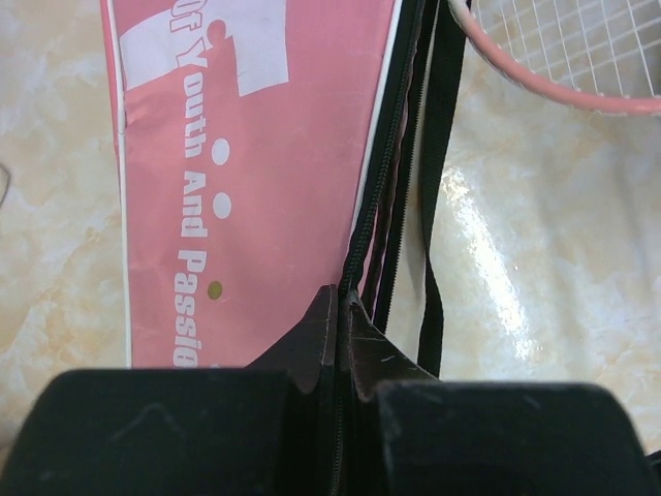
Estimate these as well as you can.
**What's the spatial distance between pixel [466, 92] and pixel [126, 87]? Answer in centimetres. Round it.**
Best guess: 19 centimetres.

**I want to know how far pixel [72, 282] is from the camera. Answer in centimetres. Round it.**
That's 24 centimetres.

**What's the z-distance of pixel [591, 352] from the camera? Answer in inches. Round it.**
Roughly 10 inches.

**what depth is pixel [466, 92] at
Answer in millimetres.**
238 millimetres, roughly.

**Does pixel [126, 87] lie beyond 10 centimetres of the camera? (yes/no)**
Yes.

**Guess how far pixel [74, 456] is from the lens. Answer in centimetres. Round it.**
About 3 centimetres.

